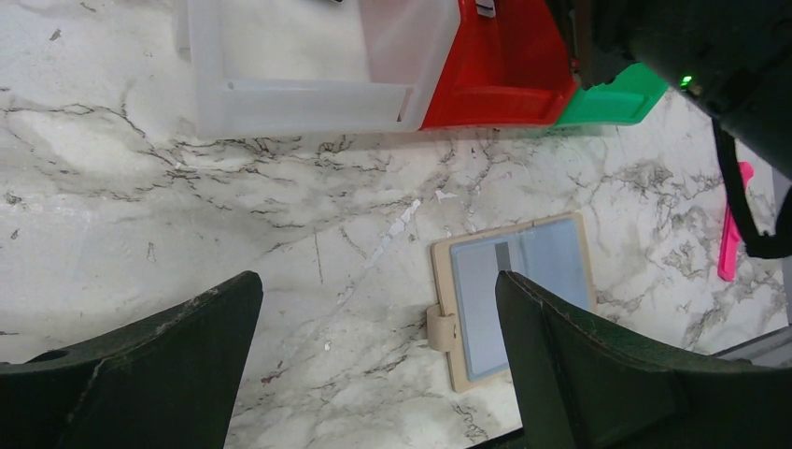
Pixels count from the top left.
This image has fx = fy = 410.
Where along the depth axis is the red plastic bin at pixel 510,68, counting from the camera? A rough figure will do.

~31 cm.

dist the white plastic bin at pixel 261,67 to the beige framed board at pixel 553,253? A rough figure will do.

~25 cm.

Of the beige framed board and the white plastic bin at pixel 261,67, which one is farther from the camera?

The beige framed board.

